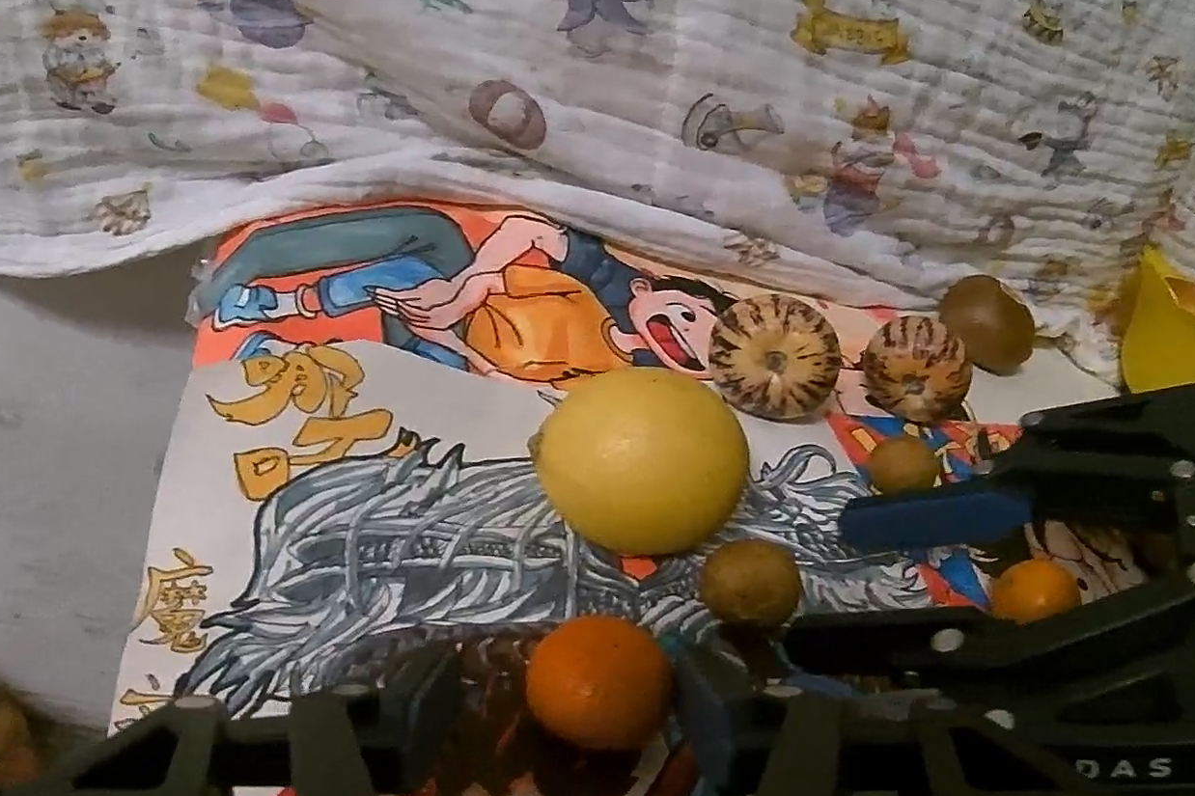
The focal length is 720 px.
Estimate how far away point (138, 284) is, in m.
0.339
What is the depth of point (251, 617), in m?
0.161
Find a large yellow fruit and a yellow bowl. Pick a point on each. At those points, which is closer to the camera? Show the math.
Large yellow fruit: pixel (642, 455), depth ≈ 19.3 cm
Yellow bowl: pixel (1167, 346), depth ≈ 35.0 cm
Comparison: 19.3 < 35.0
Closer: large yellow fruit
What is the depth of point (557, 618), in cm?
18.9
